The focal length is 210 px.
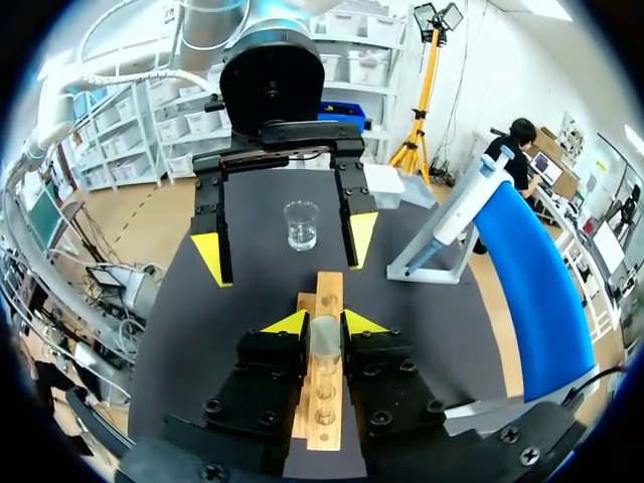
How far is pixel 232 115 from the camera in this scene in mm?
123

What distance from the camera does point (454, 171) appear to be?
7.627ft

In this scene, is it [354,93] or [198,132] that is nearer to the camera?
[198,132]

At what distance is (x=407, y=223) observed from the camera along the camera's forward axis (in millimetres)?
509

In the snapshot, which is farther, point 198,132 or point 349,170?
point 198,132

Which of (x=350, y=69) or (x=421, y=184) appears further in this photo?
(x=350, y=69)

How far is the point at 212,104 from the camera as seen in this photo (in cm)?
15.4

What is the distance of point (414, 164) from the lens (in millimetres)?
1761

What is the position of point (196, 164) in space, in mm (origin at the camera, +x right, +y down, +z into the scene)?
(-97, -53, 132)

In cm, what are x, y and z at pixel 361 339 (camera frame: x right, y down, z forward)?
(1.5, 4.5, 8.3)

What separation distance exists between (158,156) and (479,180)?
2891mm

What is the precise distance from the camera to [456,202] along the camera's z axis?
8.43 inches

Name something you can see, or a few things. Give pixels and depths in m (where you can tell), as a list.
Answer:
- wooden rack (324,397): 0.180 m
- blue pipette (462,211): 0.209 m
- glass beaker (300,224)

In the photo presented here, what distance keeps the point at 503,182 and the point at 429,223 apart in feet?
0.462

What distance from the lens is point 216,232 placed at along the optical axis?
12.3 cm

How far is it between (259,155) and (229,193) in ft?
1.570

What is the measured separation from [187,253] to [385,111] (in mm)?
2101

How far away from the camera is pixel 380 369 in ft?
0.229
